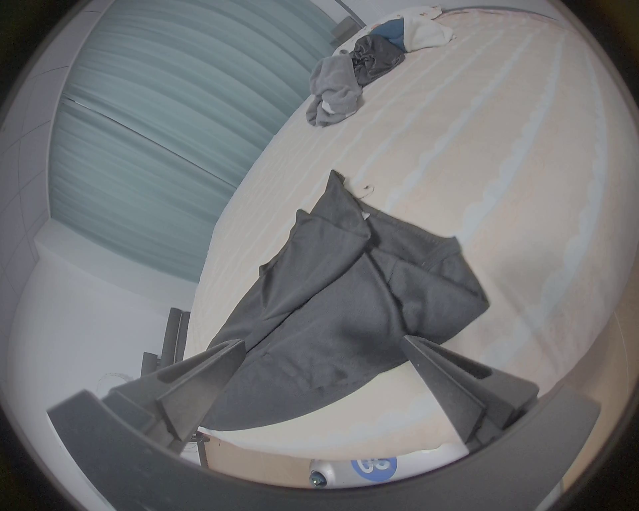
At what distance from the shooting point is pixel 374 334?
0.115 meters

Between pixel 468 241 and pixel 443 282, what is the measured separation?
0.134 ft

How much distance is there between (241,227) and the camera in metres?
0.557

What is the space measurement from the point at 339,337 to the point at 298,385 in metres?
0.071

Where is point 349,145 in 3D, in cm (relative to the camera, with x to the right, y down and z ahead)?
(5.3, -19.0, 26.2)

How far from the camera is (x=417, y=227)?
0.133 meters

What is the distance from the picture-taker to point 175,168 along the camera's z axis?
114.9cm

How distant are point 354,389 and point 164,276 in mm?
2792

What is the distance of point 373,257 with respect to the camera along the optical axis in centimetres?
14.8

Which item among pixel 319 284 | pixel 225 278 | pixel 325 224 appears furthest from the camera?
pixel 225 278

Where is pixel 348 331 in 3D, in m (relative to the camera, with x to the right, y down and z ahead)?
(0.023, 0.060, 0.131)

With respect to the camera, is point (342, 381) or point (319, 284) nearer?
point (342, 381)

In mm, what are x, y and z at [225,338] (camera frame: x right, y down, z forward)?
(-196, 173, 313)

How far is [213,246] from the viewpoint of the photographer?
95.1 cm

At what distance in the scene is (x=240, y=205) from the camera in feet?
2.445

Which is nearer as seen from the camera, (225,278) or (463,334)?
(463,334)

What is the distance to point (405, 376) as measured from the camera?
0.097 meters

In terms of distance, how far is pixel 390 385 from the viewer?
10.1 cm

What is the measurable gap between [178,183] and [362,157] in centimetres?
178.2

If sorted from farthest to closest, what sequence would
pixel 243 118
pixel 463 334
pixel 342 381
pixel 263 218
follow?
pixel 243 118 > pixel 263 218 > pixel 342 381 > pixel 463 334

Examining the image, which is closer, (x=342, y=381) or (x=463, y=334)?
(x=463, y=334)

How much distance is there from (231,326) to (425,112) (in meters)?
0.478

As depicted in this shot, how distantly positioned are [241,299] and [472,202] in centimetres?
39.7
